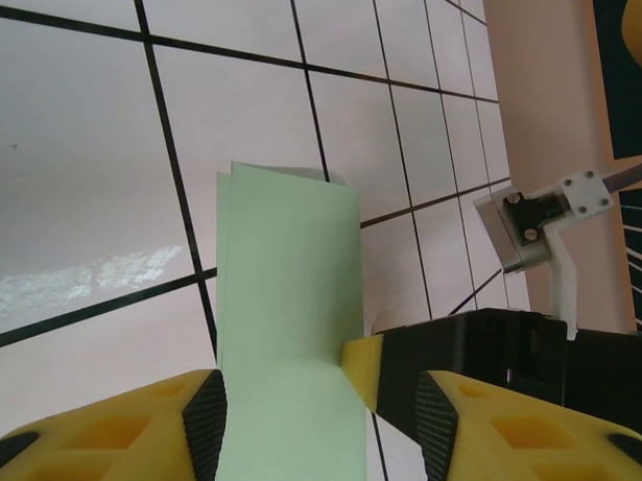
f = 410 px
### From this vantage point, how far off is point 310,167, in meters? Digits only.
0.237

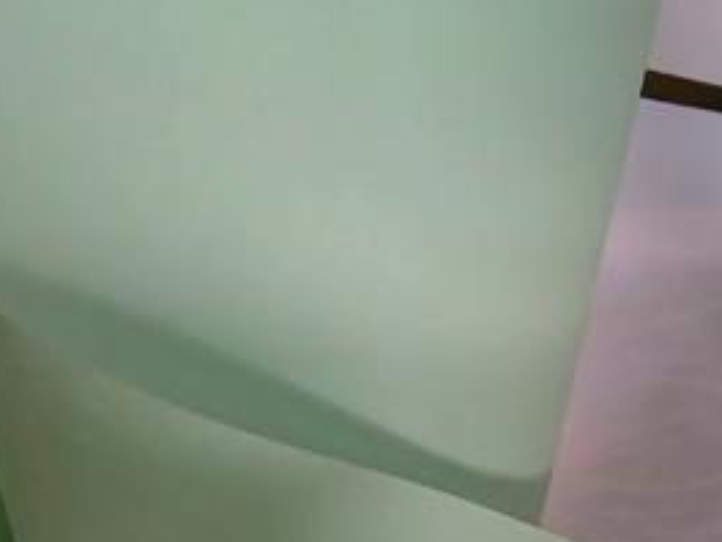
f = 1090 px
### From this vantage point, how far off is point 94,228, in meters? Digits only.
0.083

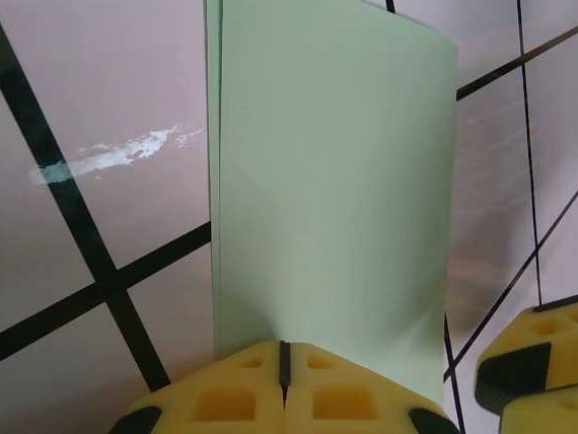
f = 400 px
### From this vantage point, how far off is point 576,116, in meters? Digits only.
0.251

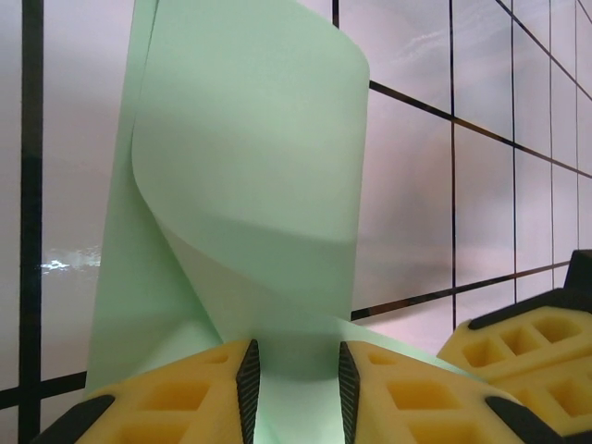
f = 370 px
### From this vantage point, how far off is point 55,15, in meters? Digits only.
0.084

